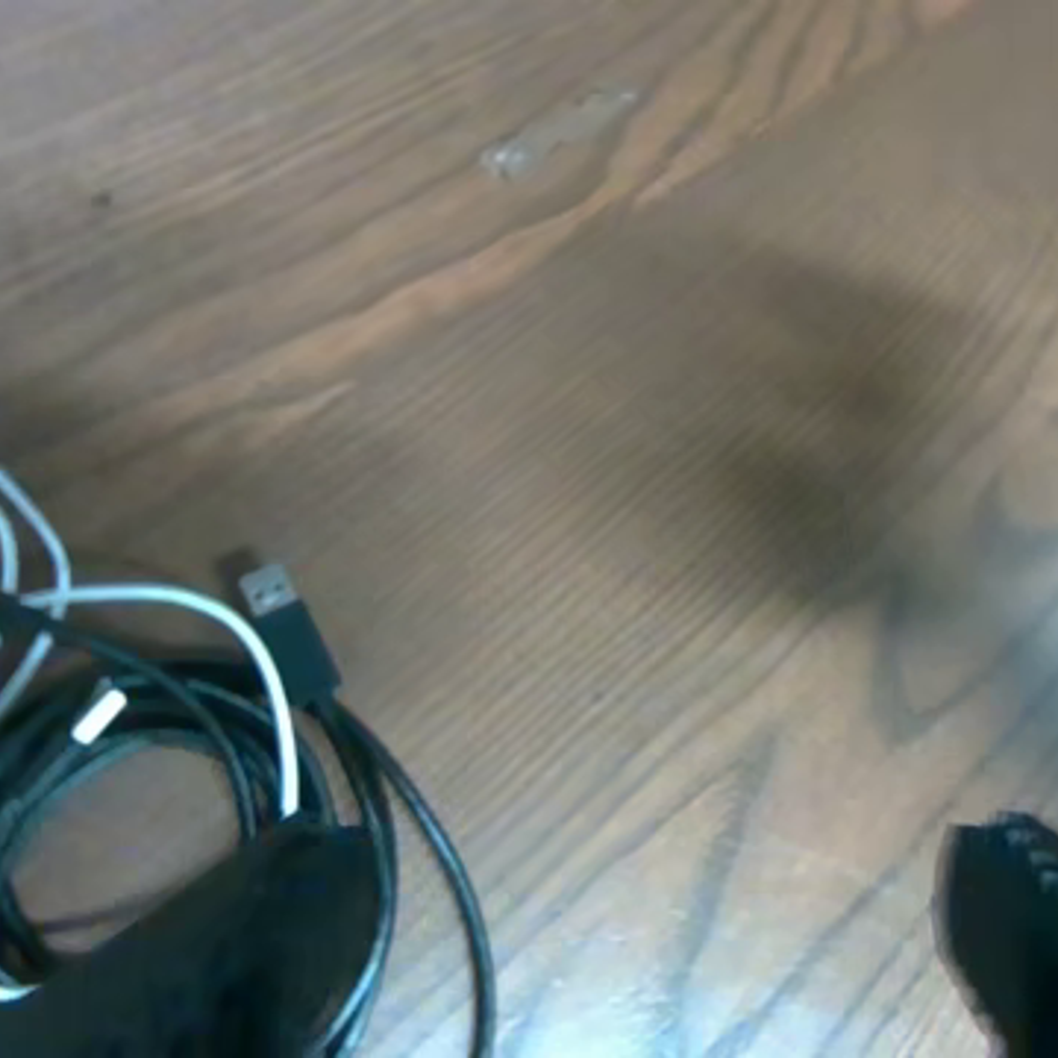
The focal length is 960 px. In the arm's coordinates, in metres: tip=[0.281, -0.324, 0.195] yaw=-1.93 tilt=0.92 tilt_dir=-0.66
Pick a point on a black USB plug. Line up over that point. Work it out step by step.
Black USB plug: pixel (280, 612)
Where the gripper would land: (398, 913)
Gap right in the image ≈ -0.041 m
Gap up in the image ≈ 0.076 m
Image right, in the arm's axes = (cos(yaw), sin(yaw)) = (cos(-1.93), sin(-1.93)) = (-0.352, -0.936)
Image up, in the arm's axes = (-sin(yaw), cos(yaw)) = (0.936, -0.352)
Move = gap right × image right + gap up × image up = -0.041 × (-0.352, -0.936) + 0.076 × (0.936, -0.352) = (0.086, 0.012) m
Goal = tip + move = (0.281, -0.324) + (0.086, 0.012) = (0.367, -0.312) m
Length of the move = √(0.086² + 0.012²) = 0.087 m
Lined up to begin with (within 0.02 m)? 0.087 ≥ 0.02, so no
